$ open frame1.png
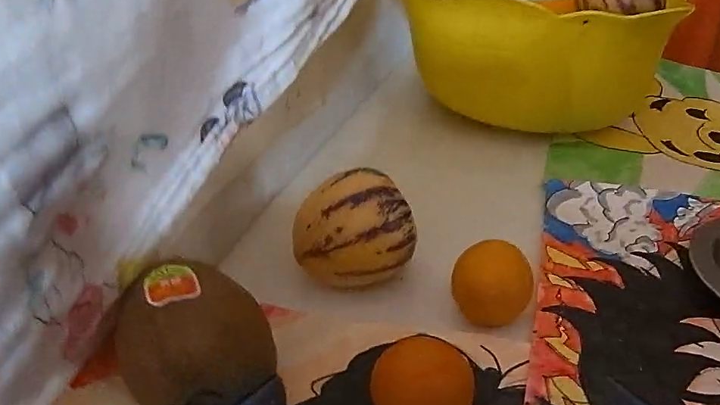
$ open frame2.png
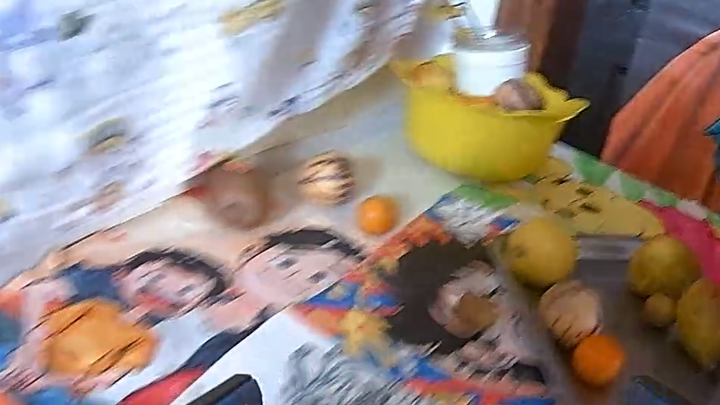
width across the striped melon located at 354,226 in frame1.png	2.0 in
